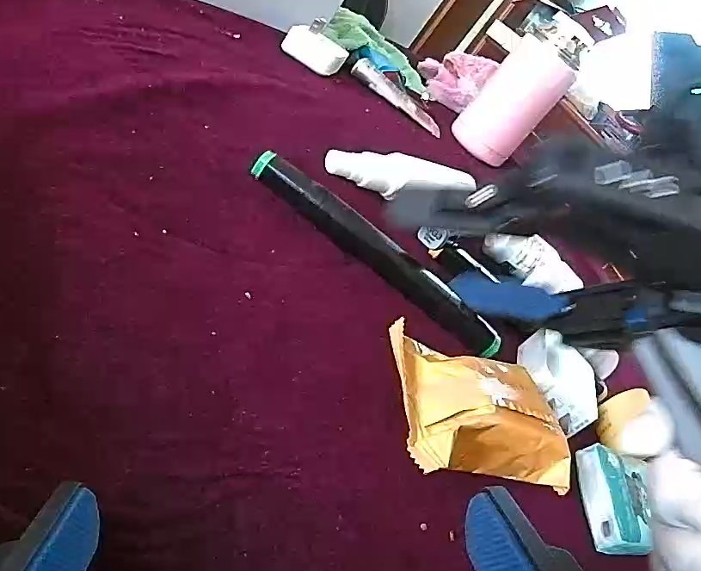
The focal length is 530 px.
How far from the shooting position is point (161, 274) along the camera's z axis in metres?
0.171

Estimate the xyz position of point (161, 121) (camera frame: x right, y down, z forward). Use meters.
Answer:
(-0.089, -0.082, 0.238)

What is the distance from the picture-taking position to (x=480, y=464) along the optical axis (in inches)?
7.08

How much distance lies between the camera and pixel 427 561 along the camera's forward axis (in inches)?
6.04

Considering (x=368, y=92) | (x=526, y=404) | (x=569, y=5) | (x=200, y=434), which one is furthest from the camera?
(x=569, y=5)

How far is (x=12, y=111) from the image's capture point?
183 mm

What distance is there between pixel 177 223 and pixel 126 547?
0.125m

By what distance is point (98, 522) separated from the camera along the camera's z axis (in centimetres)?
9.5

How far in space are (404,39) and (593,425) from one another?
1835 mm

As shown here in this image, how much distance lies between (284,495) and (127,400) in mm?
52

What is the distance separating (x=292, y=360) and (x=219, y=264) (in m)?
0.046

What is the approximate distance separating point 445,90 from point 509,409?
1.632 feet

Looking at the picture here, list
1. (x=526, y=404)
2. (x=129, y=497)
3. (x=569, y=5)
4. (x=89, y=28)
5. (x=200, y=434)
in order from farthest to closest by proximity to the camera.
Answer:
1. (x=569, y=5)
2. (x=89, y=28)
3. (x=526, y=404)
4. (x=200, y=434)
5. (x=129, y=497)

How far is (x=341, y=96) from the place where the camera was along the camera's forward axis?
417 mm

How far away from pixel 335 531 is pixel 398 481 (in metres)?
0.036

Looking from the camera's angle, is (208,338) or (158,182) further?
(158,182)

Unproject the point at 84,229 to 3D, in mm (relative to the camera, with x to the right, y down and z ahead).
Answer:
(-90, -21, 164)

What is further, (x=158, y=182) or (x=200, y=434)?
(x=158, y=182)

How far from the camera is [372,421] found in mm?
183

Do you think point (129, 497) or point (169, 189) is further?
point (169, 189)

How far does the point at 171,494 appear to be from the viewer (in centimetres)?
12.1

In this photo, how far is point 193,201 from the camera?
209mm

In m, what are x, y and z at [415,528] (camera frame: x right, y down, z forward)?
(0.023, 0.079, 0.160)
